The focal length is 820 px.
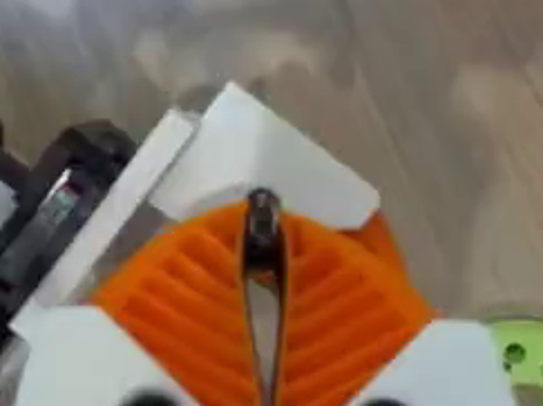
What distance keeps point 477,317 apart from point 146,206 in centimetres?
23.7

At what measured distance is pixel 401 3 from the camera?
37.4 cm

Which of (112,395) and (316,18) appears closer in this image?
(112,395)

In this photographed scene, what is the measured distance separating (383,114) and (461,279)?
9.0 cm

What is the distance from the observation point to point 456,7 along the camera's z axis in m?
0.372

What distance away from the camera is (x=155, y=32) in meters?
0.387

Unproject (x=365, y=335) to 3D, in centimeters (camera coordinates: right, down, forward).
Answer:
(1.8, 2.5, 15.7)

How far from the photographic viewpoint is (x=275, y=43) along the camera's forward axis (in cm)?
38.3

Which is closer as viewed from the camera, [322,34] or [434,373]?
[434,373]

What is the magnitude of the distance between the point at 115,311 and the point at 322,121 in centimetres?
23.9

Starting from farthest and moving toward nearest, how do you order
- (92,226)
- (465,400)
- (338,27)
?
(338,27) > (92,226) > (465,400)

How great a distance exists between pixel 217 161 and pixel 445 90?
0.637ft

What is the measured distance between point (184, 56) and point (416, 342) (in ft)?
0.865

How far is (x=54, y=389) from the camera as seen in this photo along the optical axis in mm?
145

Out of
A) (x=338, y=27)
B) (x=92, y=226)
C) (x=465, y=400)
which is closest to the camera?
(x=465, y=400)

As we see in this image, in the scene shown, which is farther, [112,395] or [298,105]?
[298,105]

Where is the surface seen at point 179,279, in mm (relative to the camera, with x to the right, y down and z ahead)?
(-20, 16, 173)

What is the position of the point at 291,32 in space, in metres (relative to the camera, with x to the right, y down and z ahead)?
(0.009, -0.080, 0.381)

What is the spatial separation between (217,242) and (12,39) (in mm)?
260

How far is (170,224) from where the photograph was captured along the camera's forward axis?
8.66 inches

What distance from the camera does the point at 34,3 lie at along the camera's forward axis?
1.278 ft

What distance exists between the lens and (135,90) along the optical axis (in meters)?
0.394

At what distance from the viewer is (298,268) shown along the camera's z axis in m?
0.167
